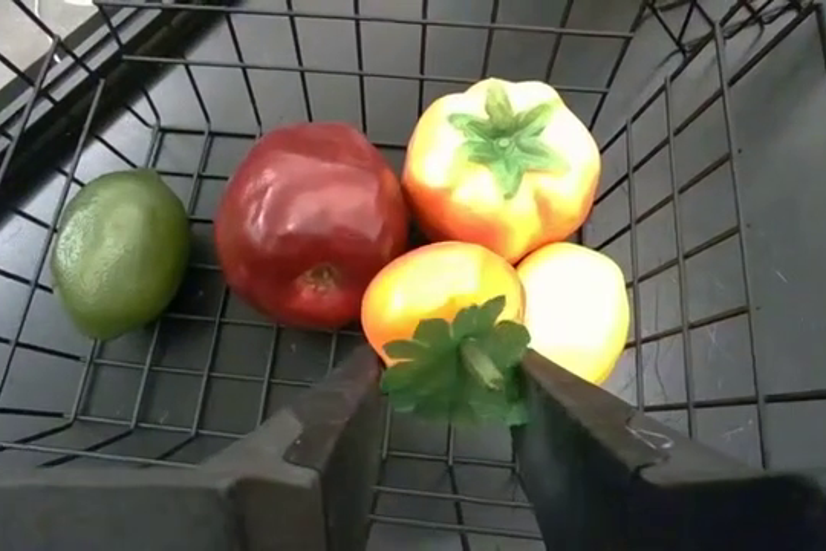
A vertical line starts at the photo's centre and slides sideways. To cross the green lime before reaching a side edge, which way should it slide, right or left?
Left.
If the green lime and the yellow-orange pepper at <507, 146> traded places, would the green lime then be on the right or left of the yellow-orange pepper at <507, 146> in the photo?
Right.
If the photo were rotated 180 degrees, would the red apple be to the left or right of the yellow-orange pepper at <507, 146>?
Right.
If the gripper slid straight sideways into the red apple, which side of the red apple, as the camera sees it, would not take the hit, left or right?
Left.
Once the picture is rotated 180 degrees, which would have the smaller top-origin y pixel value, the yellow-orange pepper at <507, 146> or the green lime?
The green lime.
